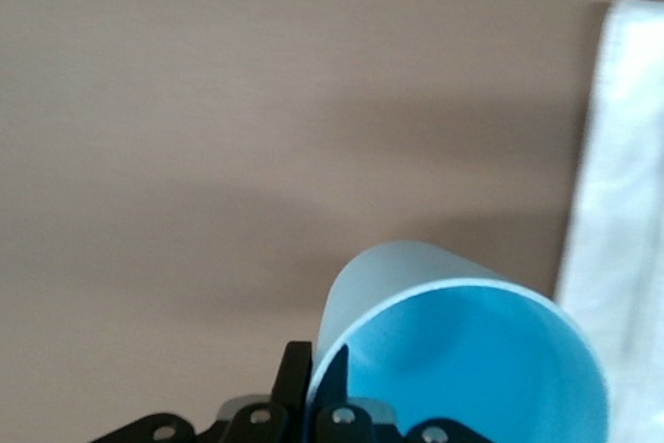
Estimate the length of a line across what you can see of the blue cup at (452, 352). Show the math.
True size ≈ 8.2 cm
Endpoints: (323, 313), (606, 399)
Size in the image = sqrt((606 - 323)^2 + (399 - 313)^2) = 296 px
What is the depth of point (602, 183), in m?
0.27
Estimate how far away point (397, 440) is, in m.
0.12
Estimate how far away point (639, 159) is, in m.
0.27
